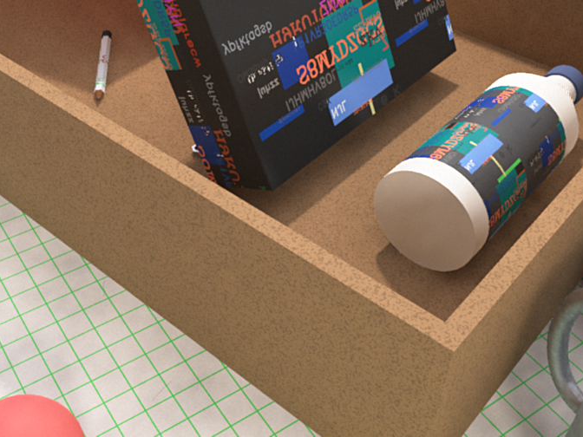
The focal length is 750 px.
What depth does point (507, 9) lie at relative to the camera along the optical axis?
24.70 inches

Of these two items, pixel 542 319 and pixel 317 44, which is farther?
pixel 317 44

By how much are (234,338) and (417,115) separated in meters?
0.267

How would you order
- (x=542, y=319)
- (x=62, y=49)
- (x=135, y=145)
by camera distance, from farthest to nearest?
(x=62, y=49) > (x=542, y=319) > (x=135, y=145)

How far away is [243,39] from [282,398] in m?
0.207

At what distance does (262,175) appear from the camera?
1.538 feet

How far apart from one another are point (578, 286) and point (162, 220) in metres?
0.256

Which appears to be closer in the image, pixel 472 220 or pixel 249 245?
pixel 249 245

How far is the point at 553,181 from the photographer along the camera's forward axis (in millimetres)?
524

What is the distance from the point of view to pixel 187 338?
424 millimetres

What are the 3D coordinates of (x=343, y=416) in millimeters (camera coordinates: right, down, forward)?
(24, 93, 355)

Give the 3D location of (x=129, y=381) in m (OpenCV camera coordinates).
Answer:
(-0.087, 0.087, 0.403)

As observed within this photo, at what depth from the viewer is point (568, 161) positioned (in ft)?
1.773

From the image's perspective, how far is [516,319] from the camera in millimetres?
348

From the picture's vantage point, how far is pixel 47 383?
1.313ft

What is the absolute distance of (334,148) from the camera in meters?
0.546

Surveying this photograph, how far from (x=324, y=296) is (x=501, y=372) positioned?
0.128m
